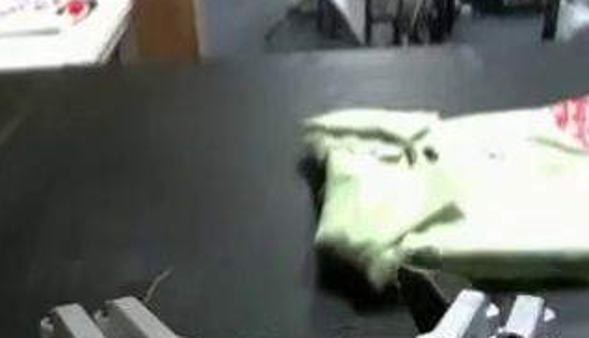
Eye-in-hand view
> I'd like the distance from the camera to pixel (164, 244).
About 41.9 cm from the camera.
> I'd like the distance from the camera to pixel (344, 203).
About 40.0 cm from the camera.
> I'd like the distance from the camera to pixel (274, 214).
About 45.2 cm from the camera.
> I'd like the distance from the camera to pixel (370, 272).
About 36.4 cm from the camera.
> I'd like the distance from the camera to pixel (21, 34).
About 89.8 cm from the camera.
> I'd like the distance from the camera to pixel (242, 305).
About 36.4 cm from the camera.
